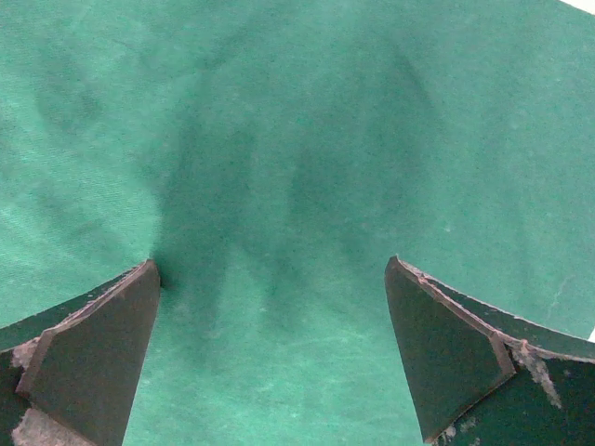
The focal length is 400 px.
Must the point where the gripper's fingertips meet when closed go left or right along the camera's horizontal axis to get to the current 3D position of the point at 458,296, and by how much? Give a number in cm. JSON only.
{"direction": "right", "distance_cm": 5.2}

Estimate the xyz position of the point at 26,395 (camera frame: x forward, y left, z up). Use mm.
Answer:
(68, 48, -30)

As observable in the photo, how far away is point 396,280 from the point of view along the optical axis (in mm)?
140

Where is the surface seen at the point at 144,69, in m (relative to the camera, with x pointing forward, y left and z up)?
(0.135, 0.052, 0.053)

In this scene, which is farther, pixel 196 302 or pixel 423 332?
pixel 196 302

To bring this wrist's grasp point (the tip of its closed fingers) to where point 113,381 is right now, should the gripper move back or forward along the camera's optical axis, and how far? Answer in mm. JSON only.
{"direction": "back", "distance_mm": 45}

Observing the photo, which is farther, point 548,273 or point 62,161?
point 548,273

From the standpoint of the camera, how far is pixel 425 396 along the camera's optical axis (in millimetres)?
113

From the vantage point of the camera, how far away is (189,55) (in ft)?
0.449

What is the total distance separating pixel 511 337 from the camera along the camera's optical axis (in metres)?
0.079

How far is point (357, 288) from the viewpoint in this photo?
0.175 metres

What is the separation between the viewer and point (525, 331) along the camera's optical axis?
0.085 meters

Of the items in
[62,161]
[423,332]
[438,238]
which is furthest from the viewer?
[438,238]

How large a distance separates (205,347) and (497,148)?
149 mm

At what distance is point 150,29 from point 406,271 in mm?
117

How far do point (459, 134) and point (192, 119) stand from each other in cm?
10.8

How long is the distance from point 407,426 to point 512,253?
0.098 metres

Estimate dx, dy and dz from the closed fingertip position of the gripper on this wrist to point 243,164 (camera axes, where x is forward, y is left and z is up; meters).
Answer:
(0.001, 0.011, 0.039)

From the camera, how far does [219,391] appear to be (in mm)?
171

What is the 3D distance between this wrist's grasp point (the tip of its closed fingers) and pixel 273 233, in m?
0.017

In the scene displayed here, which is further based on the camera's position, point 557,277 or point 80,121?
point 557,277

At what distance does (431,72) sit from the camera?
0.160 meters

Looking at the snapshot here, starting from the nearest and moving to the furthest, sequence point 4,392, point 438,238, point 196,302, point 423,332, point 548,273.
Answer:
point 4,392 < point 423,332 < point 196,302 < point 438,238 < point 548,273

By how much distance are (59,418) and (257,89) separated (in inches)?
4.57

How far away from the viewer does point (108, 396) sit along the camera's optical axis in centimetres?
10.1

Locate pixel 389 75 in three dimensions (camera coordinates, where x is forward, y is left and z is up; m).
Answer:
(0.156, -0.035, 0.057)

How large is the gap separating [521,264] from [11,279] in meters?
0.216
